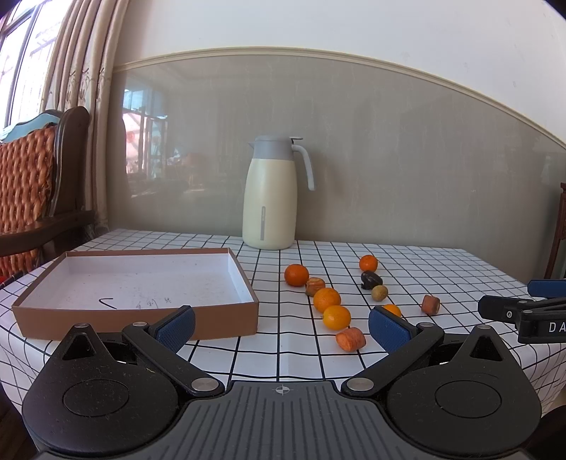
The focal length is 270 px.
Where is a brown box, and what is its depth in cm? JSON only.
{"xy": [109, 289], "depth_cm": 36.3}
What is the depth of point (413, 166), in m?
0.716
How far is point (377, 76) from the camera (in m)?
0.644
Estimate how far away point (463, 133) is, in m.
0.680
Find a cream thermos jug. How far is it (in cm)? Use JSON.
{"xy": [270, 197], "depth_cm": 60.3}
